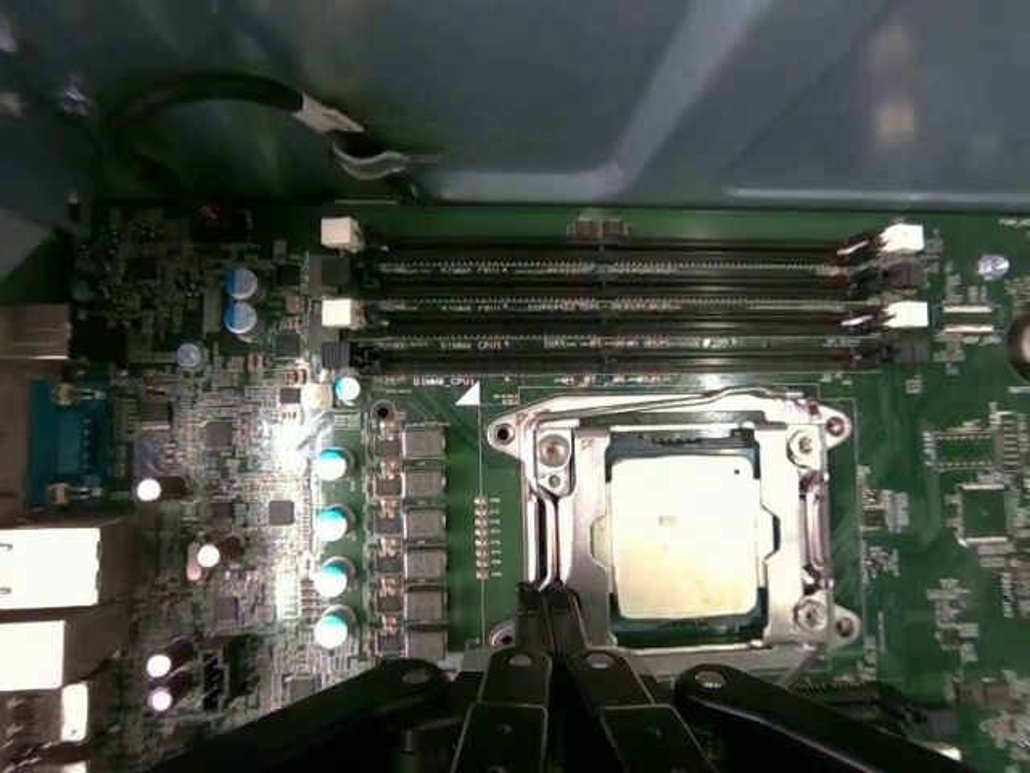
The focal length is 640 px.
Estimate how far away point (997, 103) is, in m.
0.131
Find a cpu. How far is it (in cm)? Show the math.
Location: (684, 540)
Endpoints: (675, 456), (683, 619)
Size in pixels = sqrt((683 - 675)^2 + (619 - 456)^2) = 163 px
Actual size ≈ 4.3 cm
Distance from the camera = focal length * actual size / size in pixels = 640 * 4.3 / 163 = 16.9 cm
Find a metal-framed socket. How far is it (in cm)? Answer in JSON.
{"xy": [816, 532], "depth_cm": 17.4}
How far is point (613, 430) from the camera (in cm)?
17.4
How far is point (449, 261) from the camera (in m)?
0.176
